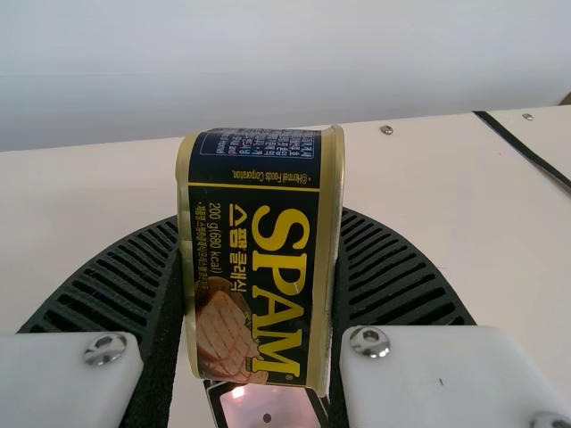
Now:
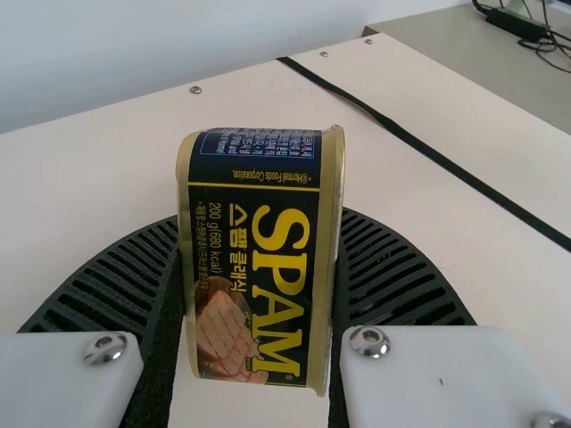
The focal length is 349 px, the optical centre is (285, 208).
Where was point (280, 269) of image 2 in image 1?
moved
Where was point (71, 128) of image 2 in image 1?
hidden
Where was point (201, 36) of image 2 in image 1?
[400, 71]
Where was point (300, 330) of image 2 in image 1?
moved
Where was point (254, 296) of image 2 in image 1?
moved
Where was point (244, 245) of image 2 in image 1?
moved
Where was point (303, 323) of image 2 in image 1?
moved
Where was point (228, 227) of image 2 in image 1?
moved
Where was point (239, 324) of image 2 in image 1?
moved
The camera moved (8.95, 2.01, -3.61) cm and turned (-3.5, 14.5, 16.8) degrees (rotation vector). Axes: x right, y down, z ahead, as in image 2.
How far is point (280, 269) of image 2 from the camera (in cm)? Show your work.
Same point in image 1: it moved, so can't triangulate
Estimated depth ≈ 10.3 cm
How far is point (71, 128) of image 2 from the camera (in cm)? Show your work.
Same point in image 1: hidden, so can't triangulate
Estimated depth ≈ 34.3 cm
